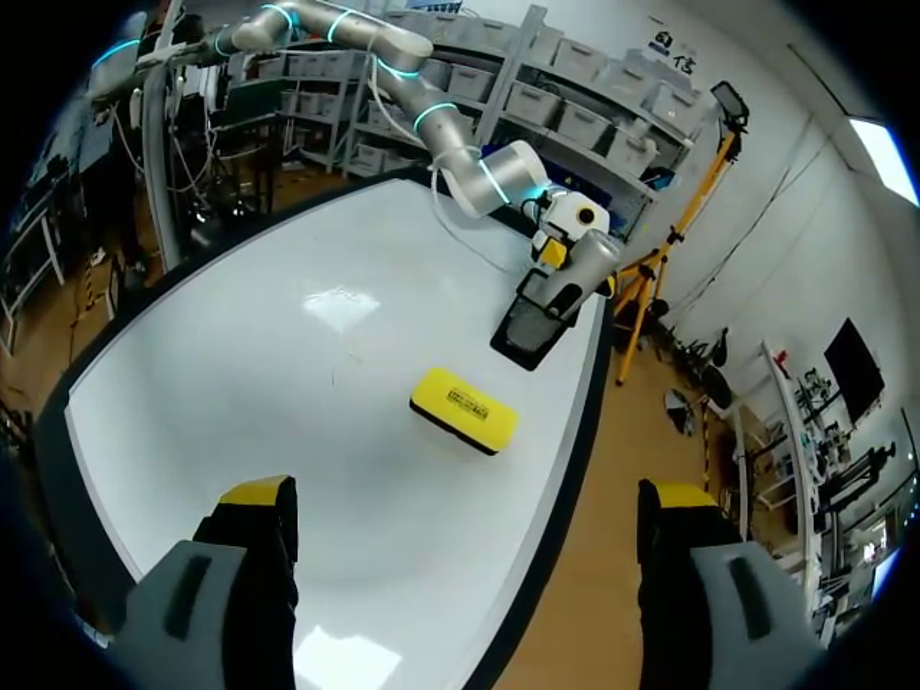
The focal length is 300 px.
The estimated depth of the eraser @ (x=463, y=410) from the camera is 30 cm.
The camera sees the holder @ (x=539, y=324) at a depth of 36 cm.
